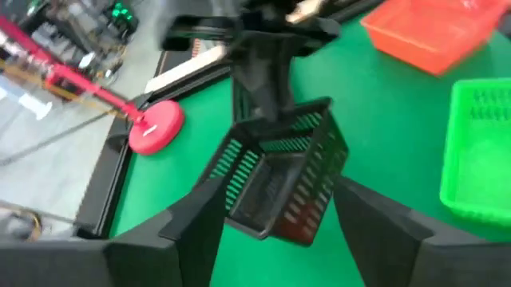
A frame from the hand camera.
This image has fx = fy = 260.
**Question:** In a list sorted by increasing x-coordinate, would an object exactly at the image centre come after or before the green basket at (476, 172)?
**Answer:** Before.

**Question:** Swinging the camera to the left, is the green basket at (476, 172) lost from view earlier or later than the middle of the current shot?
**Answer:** Earlier.

